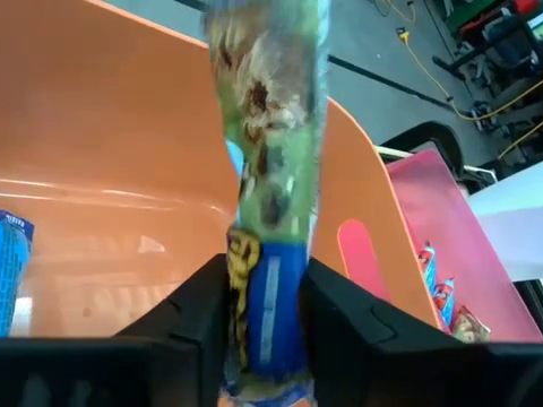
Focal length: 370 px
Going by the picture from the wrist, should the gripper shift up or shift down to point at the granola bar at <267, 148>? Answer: up
